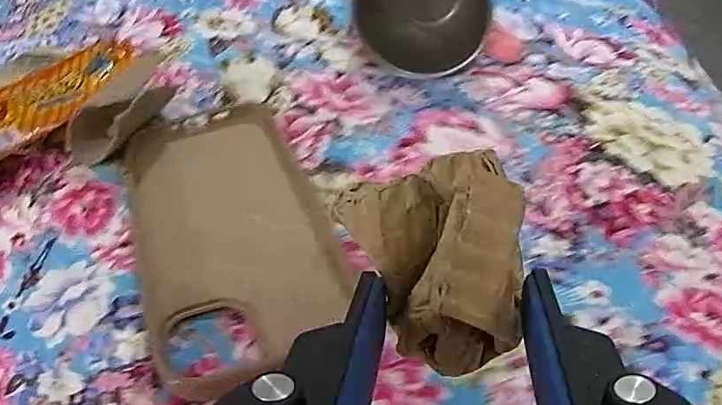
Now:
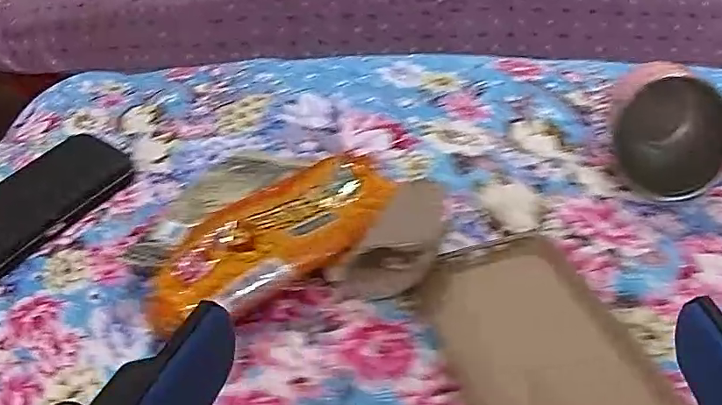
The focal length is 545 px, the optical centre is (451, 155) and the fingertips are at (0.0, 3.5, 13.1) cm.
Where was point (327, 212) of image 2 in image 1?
[74, 90]
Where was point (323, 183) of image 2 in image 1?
[81, 67]
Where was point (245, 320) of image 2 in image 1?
out of view
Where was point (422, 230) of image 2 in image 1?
[124, 91]
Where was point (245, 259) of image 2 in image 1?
out of view
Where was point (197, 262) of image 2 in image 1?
out of view
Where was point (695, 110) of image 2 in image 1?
out of view
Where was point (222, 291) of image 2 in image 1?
out of view
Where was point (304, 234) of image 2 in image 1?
[46, 107]
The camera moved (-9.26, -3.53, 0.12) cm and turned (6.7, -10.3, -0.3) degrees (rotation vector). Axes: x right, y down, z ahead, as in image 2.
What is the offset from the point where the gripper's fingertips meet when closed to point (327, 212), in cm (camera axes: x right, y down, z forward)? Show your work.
Match in image 1: (74, 90)
Lens distortion: too large to triangulate
Estimated depth ≈ 27.3 cm
Right of the camera ≈ -6.3 cm
Down from the camera ≈ 3.0 cm
From the fingertips = (right, down, depth) - fingertips = (-6.3, 3.0, 27.3) - (0.0, 3.5, 13.1) = (-6.3, -0.5, 14.2) cm
Would the fingertips close on that exact spot? no
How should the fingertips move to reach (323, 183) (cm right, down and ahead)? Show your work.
Match in image 1: (81, 67)
Lens distortion: too large to triangulate
Estimated depth ≈ 29.6 cm
Right of the camera ≈ -7.1 cm
Down from the camera ≈ 1.6 cm
From the fingertips = (right, down, depth) - fingertips = (-7.1, 1.6, 29.6) - (0.0, 3.5, 13.1) = (-7.1, -1.9, 16.5) cm
Would the fingertips close on that exact spot? no
